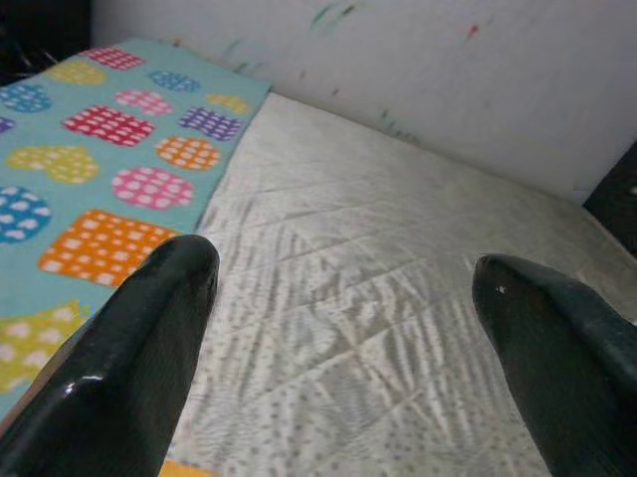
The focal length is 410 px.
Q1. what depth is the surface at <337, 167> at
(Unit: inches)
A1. 40.1 in

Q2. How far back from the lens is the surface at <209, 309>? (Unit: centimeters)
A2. 9.7 cm

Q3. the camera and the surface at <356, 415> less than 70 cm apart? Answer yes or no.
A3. yes

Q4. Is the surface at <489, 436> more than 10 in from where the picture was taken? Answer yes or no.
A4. yes

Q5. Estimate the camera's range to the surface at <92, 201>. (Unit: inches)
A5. 23.8 in

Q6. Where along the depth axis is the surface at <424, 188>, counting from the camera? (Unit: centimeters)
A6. 111.4 cm

